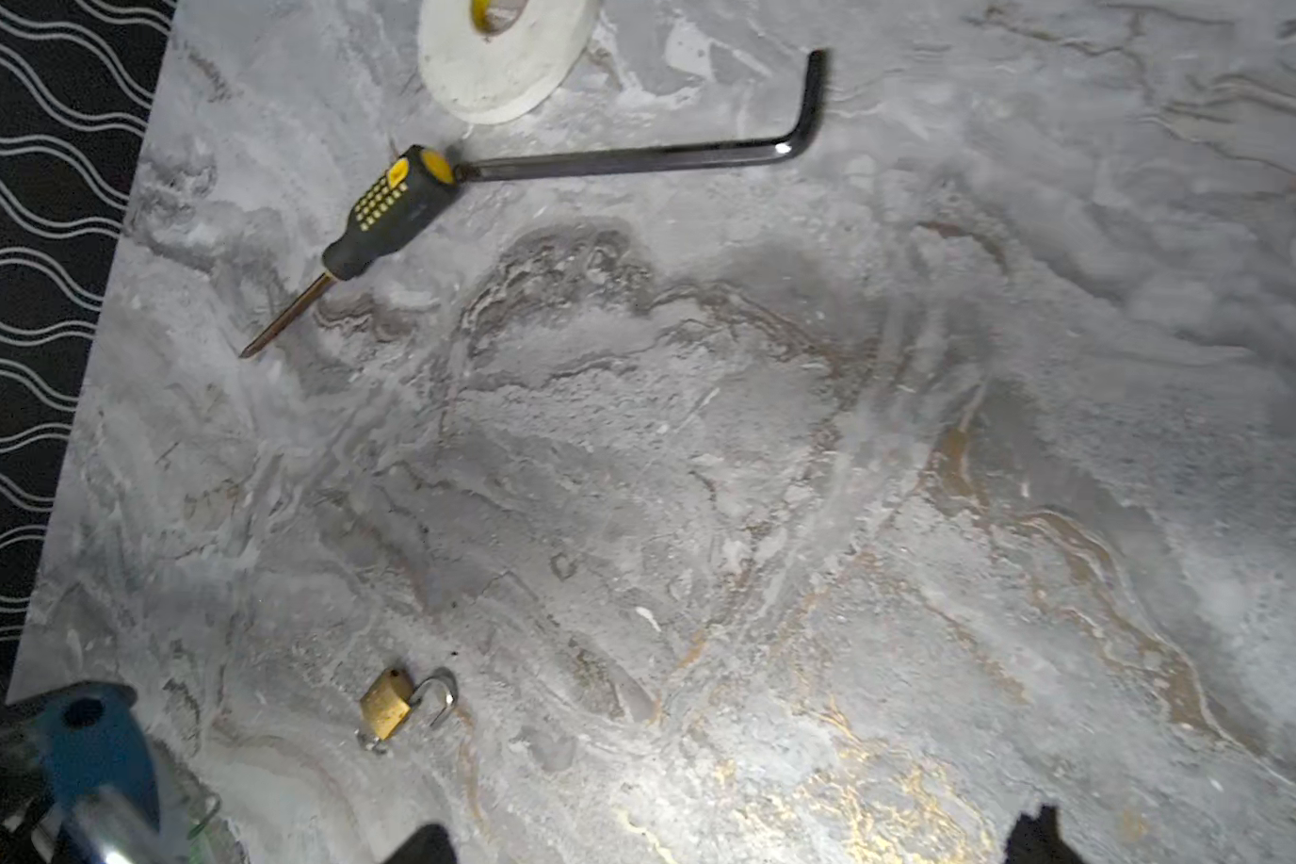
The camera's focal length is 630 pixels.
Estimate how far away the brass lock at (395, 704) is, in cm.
33.1
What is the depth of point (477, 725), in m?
0.309
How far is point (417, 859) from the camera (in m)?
0.085
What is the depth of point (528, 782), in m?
0.294
